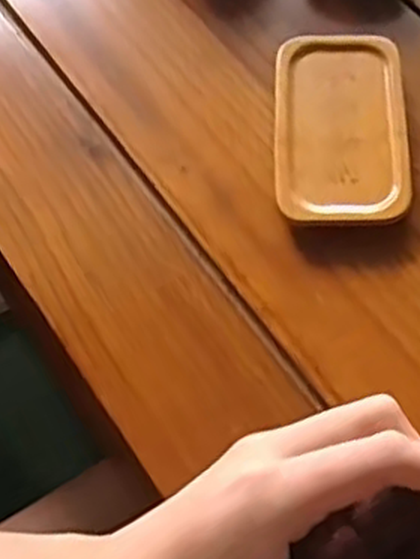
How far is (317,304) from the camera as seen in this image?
0.356 metres

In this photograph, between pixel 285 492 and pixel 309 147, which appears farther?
pixel 309 147

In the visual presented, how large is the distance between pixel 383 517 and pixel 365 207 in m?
0.152

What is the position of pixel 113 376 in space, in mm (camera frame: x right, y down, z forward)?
(-38, 39, 351)

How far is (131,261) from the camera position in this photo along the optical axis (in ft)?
1.219

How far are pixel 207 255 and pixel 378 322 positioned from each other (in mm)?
79

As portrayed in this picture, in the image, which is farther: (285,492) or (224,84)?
(224,84)

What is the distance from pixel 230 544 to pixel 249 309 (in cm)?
13.2

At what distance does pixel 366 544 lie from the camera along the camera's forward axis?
0.832 ft

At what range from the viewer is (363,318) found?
35.2 cm

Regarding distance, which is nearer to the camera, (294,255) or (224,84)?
(294,255)

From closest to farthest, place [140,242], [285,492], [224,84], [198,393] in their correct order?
1. [285,492]
2. [198,393]
3. [140,242]
4. [224,84]

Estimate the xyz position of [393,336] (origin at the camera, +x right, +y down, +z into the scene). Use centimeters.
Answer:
(7.5, 2.3, 34.8)

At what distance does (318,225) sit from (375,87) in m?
0.083

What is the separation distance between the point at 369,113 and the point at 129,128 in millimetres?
114

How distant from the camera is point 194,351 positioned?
0.351 metres

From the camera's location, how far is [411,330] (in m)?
0.348

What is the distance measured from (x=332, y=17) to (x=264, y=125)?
0.348 ft

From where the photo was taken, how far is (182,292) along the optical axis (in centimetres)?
36.4

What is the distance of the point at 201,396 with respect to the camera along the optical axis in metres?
0.342

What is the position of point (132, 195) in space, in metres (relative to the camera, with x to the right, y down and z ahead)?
(-0.034, -0.038, 0.390)

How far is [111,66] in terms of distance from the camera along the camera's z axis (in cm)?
43.2

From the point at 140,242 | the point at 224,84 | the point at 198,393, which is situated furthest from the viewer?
the point at 224,84
